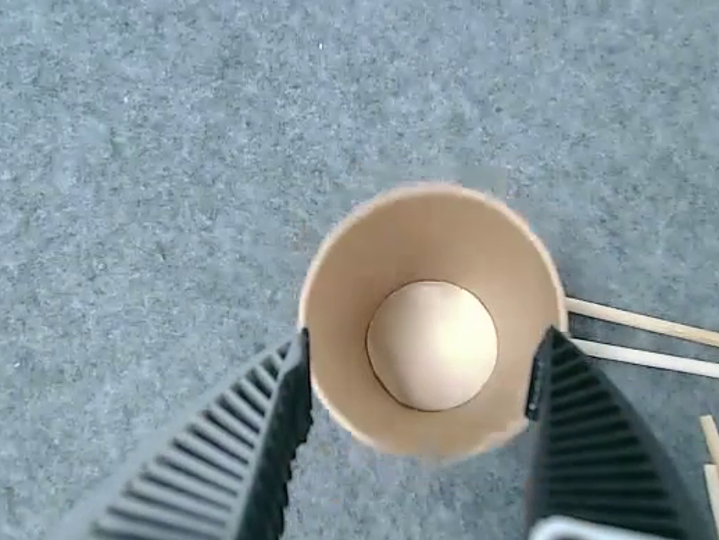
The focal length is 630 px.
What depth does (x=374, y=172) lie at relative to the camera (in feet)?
0.891

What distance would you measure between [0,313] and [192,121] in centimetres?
11.3

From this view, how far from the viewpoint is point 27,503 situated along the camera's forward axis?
237 millimetres

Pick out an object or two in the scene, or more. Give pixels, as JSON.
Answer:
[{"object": "brown paper cup", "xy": [433, 332]}]

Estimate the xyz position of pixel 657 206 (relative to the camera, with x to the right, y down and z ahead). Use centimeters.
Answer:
(12.5, -2.7, 26.2)

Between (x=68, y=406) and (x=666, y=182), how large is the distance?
0.260 m

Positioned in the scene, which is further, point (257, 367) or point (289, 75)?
point (289, 75)

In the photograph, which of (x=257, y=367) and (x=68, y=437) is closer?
(x=257, y=367)

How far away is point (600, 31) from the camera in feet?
0.938

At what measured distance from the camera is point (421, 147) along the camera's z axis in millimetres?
274

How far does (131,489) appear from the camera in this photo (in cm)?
8.8

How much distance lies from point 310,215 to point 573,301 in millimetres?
114

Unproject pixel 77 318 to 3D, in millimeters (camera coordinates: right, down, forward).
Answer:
(-115, 20, 258)

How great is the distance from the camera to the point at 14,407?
248 mm

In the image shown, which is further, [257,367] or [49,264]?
[49,264]

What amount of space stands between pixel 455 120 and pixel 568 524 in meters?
0.223

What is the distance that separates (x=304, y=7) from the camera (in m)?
0.299

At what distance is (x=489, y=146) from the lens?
27.3 centimetres
